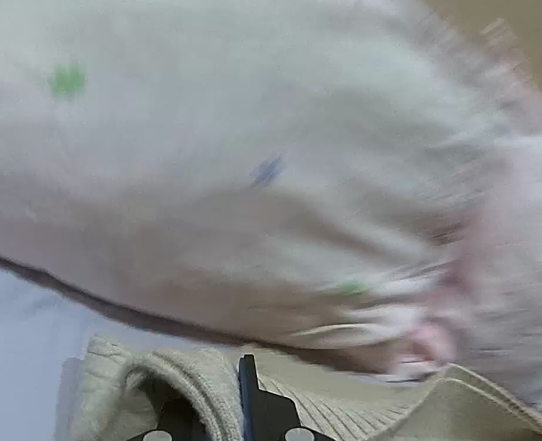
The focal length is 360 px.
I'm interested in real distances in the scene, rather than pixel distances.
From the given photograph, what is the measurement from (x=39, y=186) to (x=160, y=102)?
92 mm

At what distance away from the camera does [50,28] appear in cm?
18.6

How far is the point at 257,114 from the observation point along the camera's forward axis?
0.234 meters

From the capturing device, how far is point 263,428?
8.1 cm

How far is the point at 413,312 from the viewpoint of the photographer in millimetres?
340

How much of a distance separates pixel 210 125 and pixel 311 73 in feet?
0.279

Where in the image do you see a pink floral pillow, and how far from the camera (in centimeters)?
(230, 128), 22.8 centimeters

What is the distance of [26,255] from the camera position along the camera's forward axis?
20.9 cm

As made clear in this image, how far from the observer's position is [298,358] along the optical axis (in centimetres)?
29.9

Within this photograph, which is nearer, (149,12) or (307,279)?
(149,12)

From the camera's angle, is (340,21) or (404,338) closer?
(340,21)

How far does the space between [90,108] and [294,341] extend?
231 millimetres

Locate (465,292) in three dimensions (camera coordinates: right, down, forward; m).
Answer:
(0.225, 0.074, 0.369)

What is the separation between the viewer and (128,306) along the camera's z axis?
0.241 m

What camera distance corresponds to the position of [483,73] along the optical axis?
1.105 ft

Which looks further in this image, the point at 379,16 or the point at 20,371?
the point at 379,16

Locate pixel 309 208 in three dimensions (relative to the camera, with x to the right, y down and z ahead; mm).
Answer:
(28, -9, 259)

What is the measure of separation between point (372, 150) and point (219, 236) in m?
0.137
